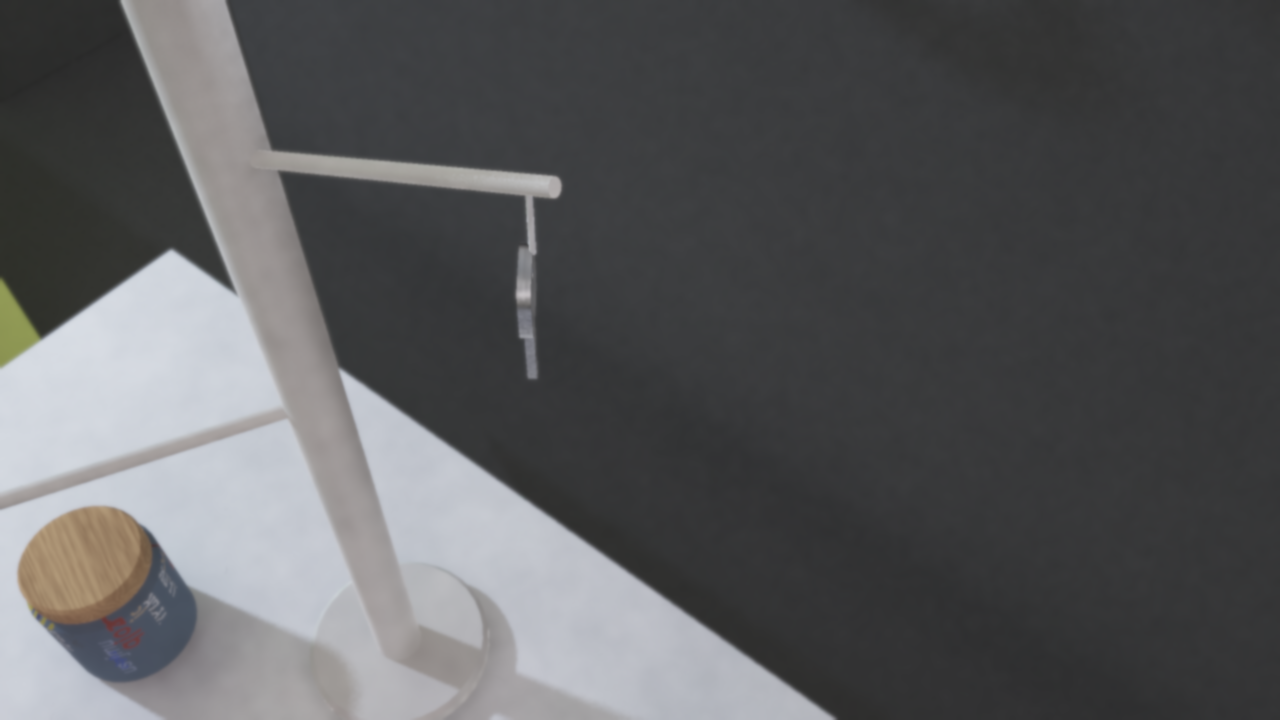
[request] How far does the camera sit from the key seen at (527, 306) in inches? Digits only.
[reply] 11.5
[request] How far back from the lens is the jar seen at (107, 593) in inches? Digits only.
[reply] 22.4
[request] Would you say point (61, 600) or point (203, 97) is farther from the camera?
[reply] point (61, 600)
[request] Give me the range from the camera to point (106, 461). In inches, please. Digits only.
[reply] 16.1
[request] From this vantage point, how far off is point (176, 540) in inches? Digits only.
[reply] 27.3
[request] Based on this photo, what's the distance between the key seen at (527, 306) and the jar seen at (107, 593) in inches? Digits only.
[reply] 15.6
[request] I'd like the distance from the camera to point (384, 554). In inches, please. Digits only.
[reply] 21.3
